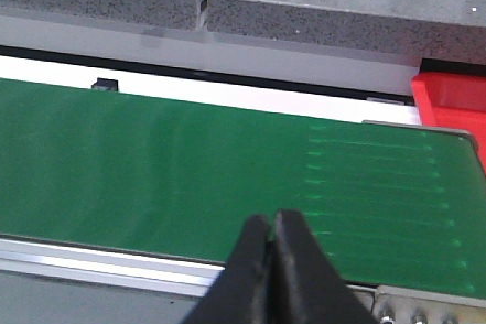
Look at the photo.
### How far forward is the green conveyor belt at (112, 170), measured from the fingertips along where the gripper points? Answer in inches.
7.1

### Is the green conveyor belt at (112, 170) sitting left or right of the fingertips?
left

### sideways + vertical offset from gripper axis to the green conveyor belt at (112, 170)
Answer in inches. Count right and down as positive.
[-3.6, 2.8]

